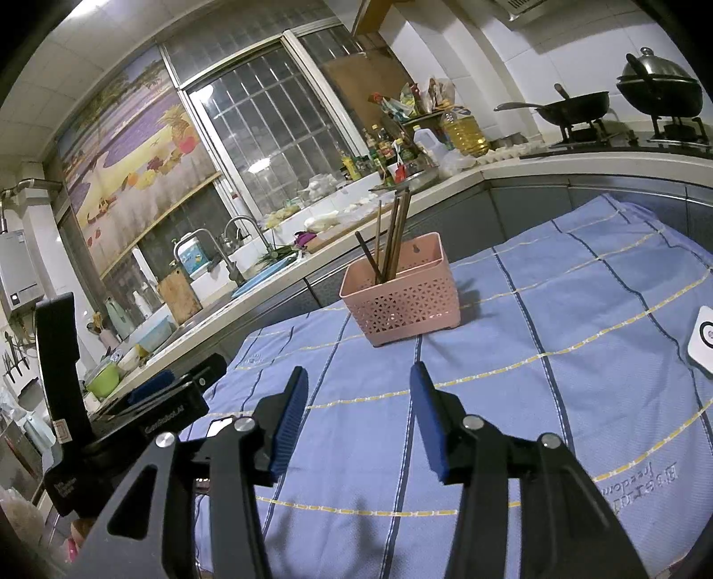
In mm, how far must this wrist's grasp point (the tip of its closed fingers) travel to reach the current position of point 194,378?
112

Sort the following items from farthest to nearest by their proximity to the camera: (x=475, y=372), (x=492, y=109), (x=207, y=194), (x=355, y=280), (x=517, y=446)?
(x=207, y=194), (x=492, y=109), (x=355, y=280), (x=475, y=372), (x=517, y=446)

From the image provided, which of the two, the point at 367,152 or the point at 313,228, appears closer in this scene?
the point at 313,228

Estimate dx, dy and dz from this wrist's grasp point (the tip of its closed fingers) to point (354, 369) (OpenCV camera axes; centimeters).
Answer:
(-0.9, 6.5, 29.3)

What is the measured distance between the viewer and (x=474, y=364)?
12.22 inches

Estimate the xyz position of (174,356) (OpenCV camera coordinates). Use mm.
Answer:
(-678, 190, 831)

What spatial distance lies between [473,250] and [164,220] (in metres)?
1.581

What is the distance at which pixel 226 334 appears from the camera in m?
0.854

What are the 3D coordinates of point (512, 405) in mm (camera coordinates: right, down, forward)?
(156, 104, 235)

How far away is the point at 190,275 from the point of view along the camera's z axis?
1.246 m

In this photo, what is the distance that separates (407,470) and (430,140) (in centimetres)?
128.0

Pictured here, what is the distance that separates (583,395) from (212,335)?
3.208 ft

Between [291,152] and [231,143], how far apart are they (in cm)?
38.0

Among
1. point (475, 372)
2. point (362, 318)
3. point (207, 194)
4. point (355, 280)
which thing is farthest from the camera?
point (207, 194)

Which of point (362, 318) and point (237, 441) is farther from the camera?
point (362, 318)

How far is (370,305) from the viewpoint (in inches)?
15.85

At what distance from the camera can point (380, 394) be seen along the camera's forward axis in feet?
1.146

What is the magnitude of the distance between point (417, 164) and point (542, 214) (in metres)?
0.678

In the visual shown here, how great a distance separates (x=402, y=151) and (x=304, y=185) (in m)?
0.609

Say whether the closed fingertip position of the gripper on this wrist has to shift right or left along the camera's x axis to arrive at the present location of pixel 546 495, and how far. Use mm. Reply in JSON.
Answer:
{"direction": "right", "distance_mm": 47}

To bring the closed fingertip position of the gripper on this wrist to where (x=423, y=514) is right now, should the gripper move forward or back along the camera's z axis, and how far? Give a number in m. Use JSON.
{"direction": "forward", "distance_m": 0.060}

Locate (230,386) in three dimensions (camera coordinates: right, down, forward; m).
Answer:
(-0.295, 0.187, 0.558)

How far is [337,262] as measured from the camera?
2.819ft

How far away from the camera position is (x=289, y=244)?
1.300 m

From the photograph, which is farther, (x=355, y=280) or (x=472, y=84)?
(x=472, y=84)

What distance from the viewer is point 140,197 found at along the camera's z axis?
1100mm

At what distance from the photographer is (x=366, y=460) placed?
26.9 cm
